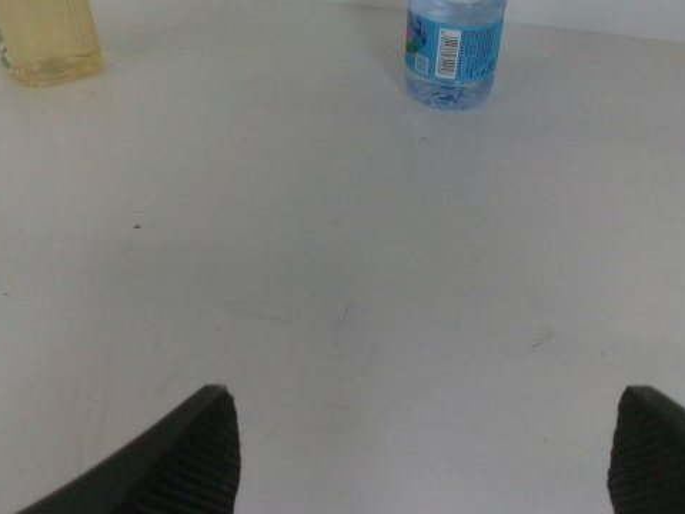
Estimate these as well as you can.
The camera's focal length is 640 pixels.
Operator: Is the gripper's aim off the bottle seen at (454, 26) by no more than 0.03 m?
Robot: no
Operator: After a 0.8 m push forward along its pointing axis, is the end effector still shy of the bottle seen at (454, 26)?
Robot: no
